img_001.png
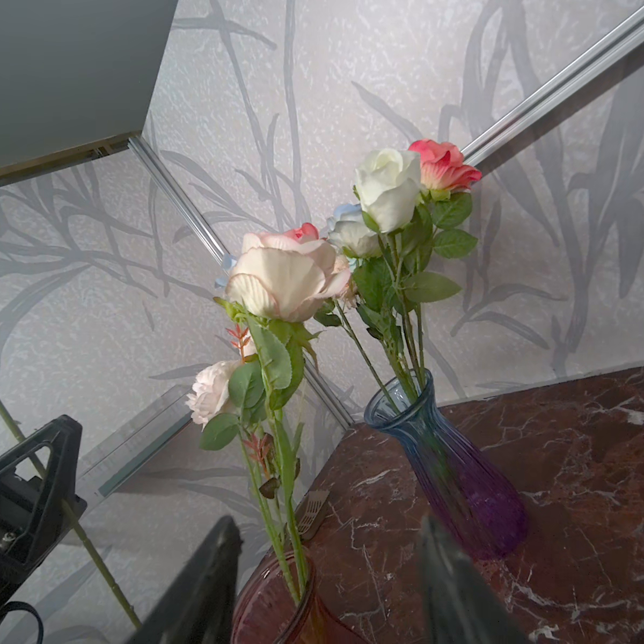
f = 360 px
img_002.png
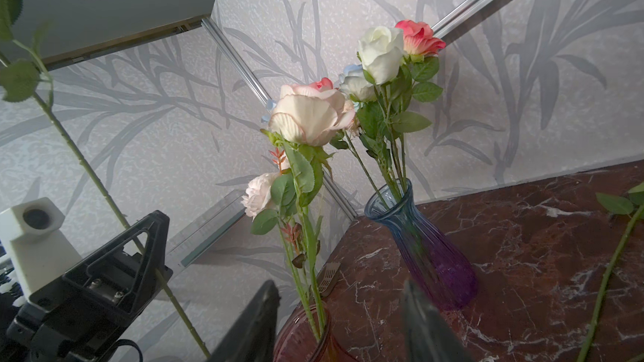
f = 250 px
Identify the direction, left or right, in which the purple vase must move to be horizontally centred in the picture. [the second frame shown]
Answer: left
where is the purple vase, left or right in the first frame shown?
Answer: right
